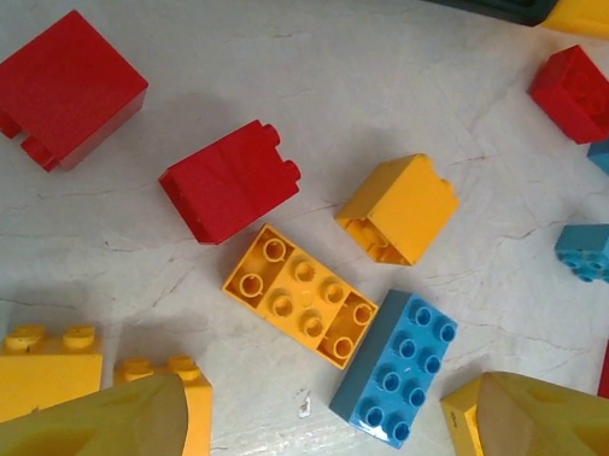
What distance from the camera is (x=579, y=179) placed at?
287 mm

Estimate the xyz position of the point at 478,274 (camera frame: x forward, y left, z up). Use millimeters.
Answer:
(253, -95, -25)

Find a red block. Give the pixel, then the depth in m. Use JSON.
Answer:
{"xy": [63, 86], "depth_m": 0.151}

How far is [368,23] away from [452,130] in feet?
0.233

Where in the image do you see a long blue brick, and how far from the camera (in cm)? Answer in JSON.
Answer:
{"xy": [394, 366], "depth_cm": 21.0}

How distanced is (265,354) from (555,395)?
0.146 metres

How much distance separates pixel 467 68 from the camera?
254 mm

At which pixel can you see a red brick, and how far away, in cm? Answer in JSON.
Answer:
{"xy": [232, 182], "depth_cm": 17.1}

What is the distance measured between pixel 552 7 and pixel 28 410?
27.7cm

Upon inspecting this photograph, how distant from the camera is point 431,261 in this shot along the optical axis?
24.2 centimetres

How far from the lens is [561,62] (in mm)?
258

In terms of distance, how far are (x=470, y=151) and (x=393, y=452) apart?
161 mm

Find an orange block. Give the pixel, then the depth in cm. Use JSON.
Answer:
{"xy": [397, 206], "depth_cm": 19.8}

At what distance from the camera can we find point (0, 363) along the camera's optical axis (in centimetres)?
14.4

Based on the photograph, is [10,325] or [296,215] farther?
[296,215]

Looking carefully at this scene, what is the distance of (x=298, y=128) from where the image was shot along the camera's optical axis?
0.215 meters

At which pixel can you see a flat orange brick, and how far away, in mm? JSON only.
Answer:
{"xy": [300, 294], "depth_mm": 193}

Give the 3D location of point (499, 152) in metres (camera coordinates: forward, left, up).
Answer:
(0.262, -0.111, 0.043)

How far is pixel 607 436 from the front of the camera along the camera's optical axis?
0.224 ft

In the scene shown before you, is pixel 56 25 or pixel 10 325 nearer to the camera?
pixel 56 25

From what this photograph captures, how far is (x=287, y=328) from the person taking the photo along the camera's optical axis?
0.626ft
